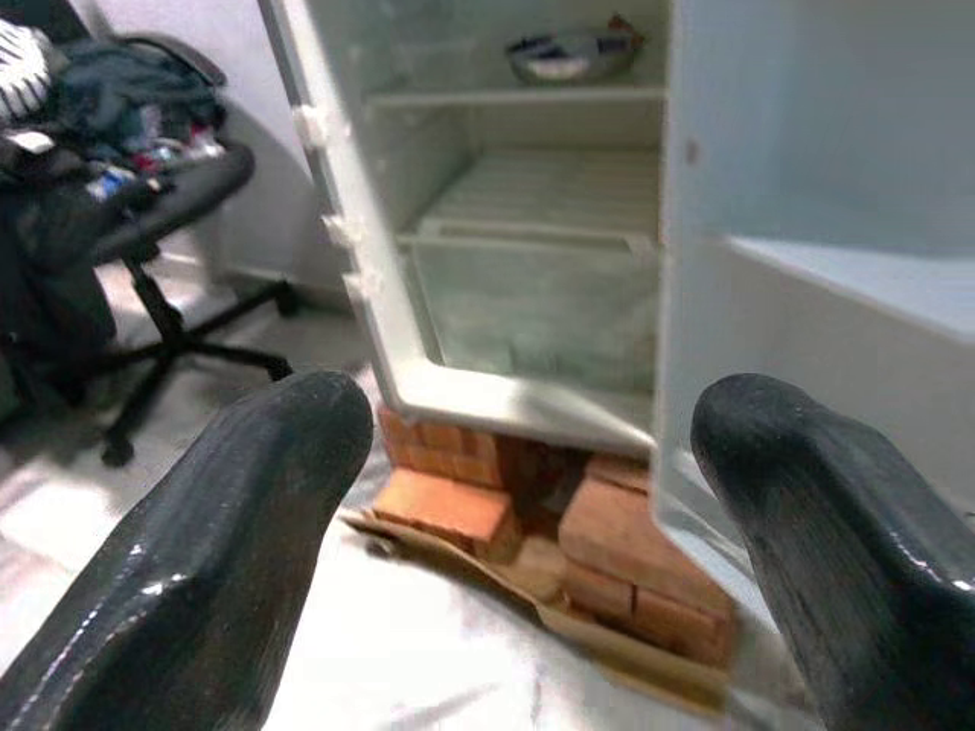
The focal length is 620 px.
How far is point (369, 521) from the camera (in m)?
0.98
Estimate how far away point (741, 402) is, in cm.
9.2
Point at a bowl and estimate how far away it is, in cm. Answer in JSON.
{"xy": [567, 57], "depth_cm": 63.4}
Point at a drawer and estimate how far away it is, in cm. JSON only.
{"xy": [533, 305], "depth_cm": 82.2}
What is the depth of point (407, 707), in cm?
80.8
